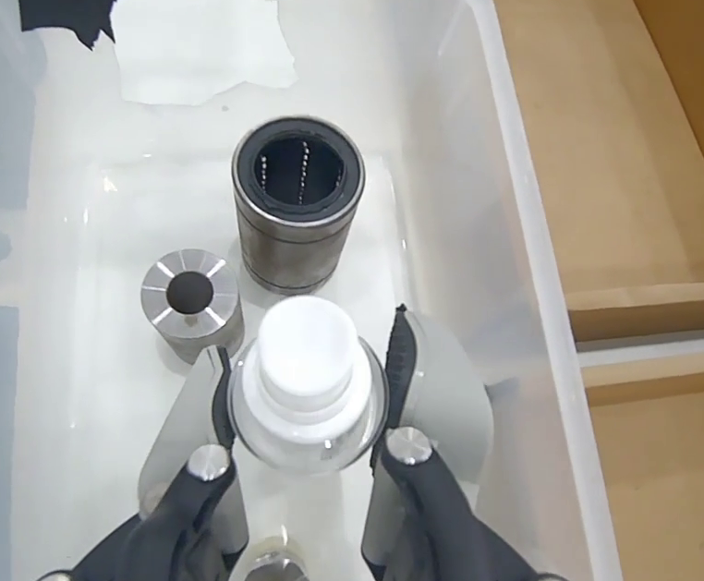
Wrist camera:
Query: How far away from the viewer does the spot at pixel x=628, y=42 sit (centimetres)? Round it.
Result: 34 cm
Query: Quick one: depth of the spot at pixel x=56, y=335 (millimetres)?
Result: 199 mm
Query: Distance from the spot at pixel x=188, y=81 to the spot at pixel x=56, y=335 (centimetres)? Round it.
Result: 13 cm
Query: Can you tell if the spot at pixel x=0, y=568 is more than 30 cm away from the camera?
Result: nope
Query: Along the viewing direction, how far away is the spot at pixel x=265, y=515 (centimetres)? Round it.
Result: 19 cm
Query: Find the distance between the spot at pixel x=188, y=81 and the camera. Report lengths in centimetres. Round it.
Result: 21 cm
